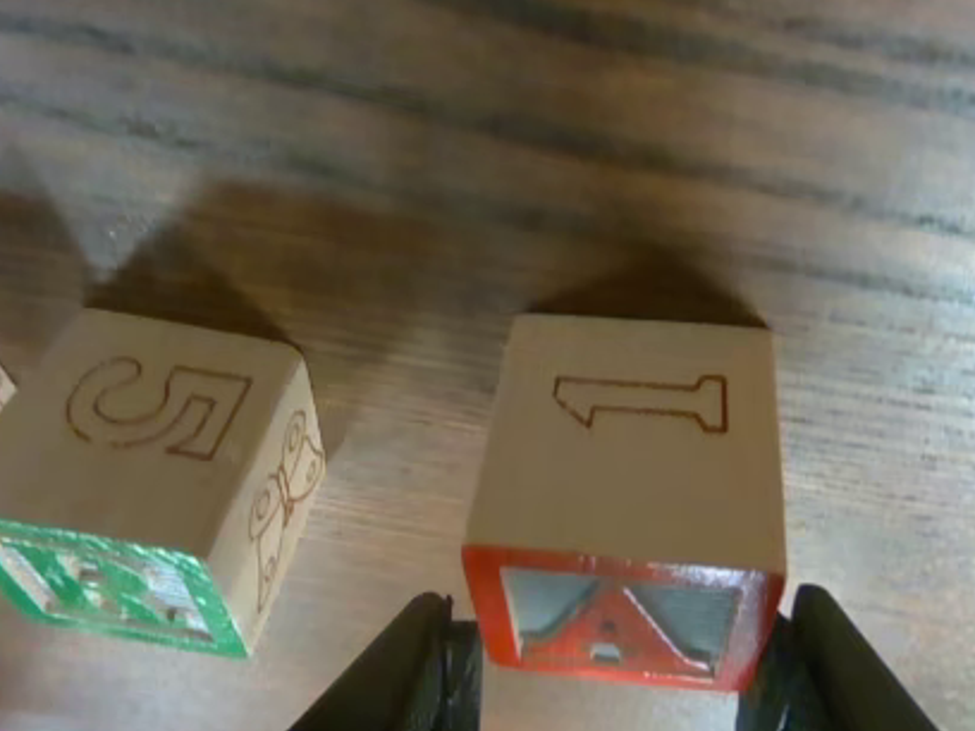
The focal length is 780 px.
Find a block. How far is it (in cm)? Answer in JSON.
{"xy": [627, 562], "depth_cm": 7.5}
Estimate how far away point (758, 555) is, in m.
0.074
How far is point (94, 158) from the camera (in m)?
0.084
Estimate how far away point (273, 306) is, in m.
0.098
